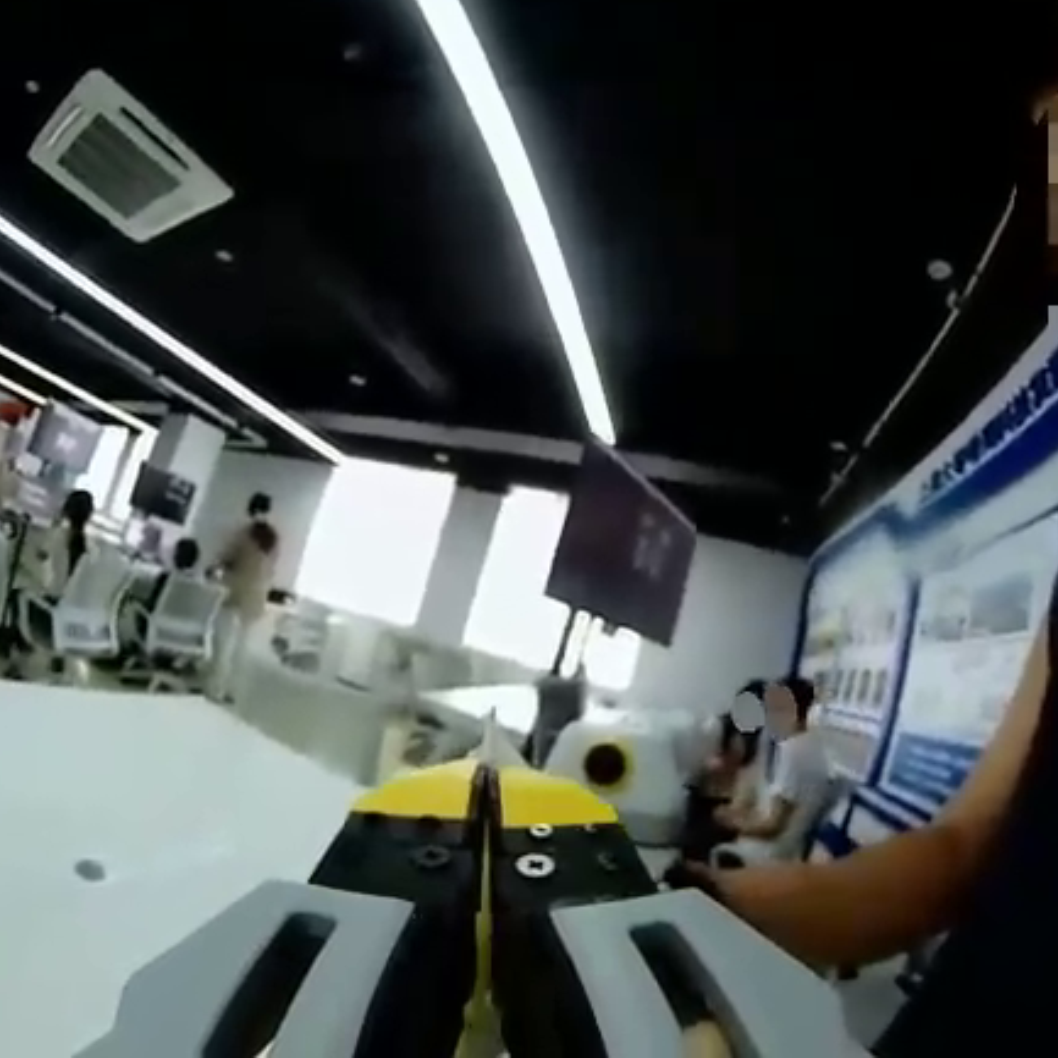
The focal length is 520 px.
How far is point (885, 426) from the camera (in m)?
2.342
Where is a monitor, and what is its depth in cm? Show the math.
Location: (626, 546)
Endpoints: (606, 621), (645, 479)
Span in pixels = √((645 − 606)² + (621 − 479)²) = 147 px
True span ≈ 34.3 cm
Distance = focal length × true span ÷ span in pixels = 520 × 34.3 ÷ 147 = 121.3 cm
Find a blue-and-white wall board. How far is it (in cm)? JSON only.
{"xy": [927, 599], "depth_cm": 171.6}
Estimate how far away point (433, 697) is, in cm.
243.4
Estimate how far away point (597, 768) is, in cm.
22.8
